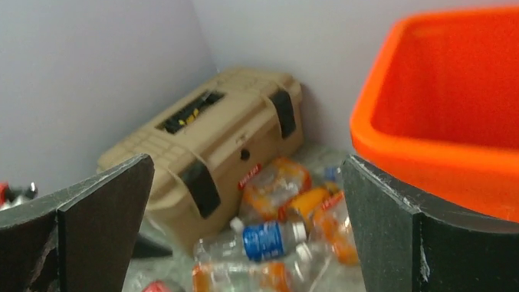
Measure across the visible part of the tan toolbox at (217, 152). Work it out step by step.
Physical size ≈ 24.5 cm
Endpoints: (179, 100), (241, 185)
Size in pixels = √((241 - 179)² + (185 - 100)²) = 105 px
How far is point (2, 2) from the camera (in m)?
0.600
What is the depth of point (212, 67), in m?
1.000
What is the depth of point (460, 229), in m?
0.064
